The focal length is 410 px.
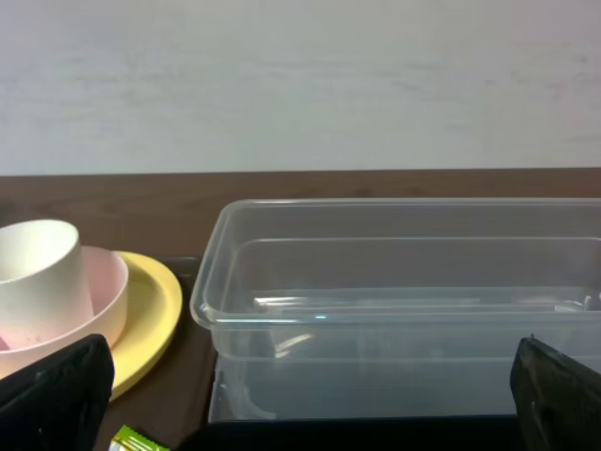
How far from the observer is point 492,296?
35.5 cm

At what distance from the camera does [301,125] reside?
1.888 ft

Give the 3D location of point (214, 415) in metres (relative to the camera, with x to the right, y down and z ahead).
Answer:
(-0.054, 0.120, 0.257)

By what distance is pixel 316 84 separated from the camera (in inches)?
21.54

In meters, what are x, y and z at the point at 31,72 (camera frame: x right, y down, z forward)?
(-0.356, -0.204, 0.540)

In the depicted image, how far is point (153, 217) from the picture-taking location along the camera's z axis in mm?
499

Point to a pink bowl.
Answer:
(99, 307)

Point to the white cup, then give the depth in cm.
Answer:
(16, 282), 24.8 cm

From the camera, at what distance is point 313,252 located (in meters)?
0.331

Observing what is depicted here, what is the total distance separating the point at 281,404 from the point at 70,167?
0.530 meters

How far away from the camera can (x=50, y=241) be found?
0.301m

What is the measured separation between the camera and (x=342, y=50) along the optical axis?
52.5 centimetres

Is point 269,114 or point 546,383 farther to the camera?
point 269,114

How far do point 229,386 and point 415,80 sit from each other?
1.524 ft

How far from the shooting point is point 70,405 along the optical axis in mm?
81

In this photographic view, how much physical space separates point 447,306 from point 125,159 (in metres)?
0.490

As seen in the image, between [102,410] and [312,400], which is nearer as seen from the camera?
[102,410]

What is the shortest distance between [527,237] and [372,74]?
31.4cm
